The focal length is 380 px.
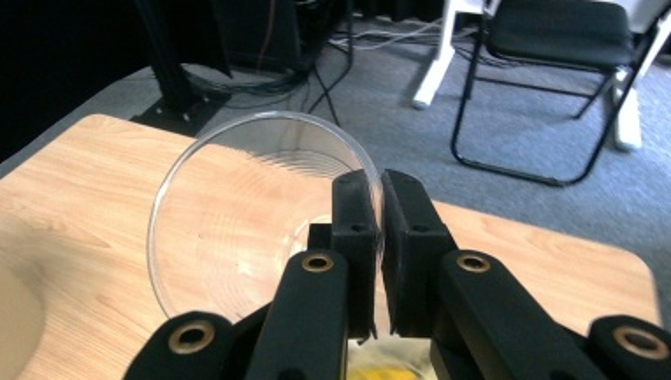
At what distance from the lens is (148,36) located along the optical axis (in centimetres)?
136.4

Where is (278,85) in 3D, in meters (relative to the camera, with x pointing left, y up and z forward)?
(0.254, 0.464, 1.689)

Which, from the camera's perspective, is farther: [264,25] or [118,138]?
[264,25]

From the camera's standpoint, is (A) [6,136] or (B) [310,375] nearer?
(B) [310,375]

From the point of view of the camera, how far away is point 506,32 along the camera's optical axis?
106.1 cm

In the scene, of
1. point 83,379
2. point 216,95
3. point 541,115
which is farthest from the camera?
point 216,95

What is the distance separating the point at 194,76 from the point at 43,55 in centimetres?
53.1

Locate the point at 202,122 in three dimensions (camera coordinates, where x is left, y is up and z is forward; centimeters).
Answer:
(54.9, 28.0, 157.3)

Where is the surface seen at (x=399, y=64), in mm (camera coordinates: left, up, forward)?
(-304, 598, 1811)

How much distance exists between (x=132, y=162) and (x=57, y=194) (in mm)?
101

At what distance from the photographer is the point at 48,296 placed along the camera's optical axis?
0.407m

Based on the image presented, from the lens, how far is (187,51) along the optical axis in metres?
1.531

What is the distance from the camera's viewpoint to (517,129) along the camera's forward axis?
56.86 inches

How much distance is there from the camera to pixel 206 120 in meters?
1.584

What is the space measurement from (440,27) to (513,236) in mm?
1770

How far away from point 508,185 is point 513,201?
6.9 centimetres

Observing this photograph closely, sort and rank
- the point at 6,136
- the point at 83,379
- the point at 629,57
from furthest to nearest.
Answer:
the point at 6,136, the point at 629,57, the point at 83,379

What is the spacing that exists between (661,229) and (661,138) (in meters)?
0.455

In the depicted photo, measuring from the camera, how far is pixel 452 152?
1.325 meters

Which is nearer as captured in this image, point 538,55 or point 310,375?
point 310,375

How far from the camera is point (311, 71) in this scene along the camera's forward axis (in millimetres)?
1806

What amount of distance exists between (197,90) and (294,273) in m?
1.750

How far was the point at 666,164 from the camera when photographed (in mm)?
1286
